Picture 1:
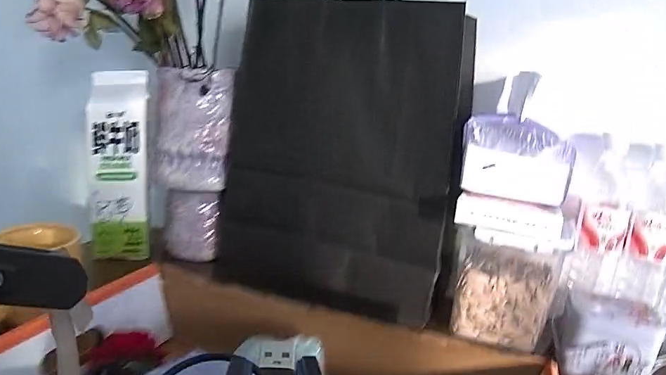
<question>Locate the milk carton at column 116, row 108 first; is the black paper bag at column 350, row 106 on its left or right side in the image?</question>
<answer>right</answer>
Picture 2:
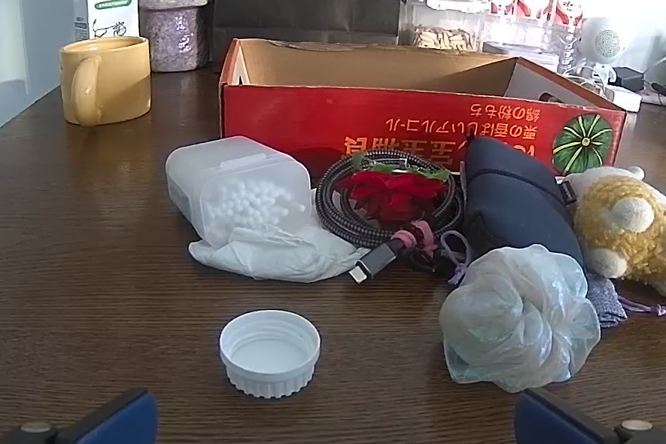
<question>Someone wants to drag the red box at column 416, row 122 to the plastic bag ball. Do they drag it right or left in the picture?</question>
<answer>right</answer>
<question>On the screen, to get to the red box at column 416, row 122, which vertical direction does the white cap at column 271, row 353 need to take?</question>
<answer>up</answer>
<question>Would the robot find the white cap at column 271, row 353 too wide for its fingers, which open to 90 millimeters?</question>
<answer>nope</answer>
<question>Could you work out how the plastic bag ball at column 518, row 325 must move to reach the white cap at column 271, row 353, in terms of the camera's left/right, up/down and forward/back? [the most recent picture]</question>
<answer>97 millimeters to the left, then 13 millimeters down, then 16 millimeters forward</answer>
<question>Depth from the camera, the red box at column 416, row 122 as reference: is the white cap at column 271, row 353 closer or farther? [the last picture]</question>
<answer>closer</answer>
